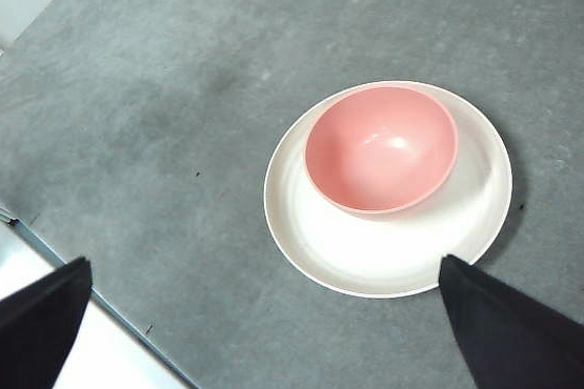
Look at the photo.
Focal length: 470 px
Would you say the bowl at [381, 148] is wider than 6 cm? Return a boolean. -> True
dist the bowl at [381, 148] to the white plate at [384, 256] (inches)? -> Around 3.9 in
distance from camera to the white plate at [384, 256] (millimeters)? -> Around 384 mm
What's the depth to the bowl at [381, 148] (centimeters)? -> Around 43.1 cm
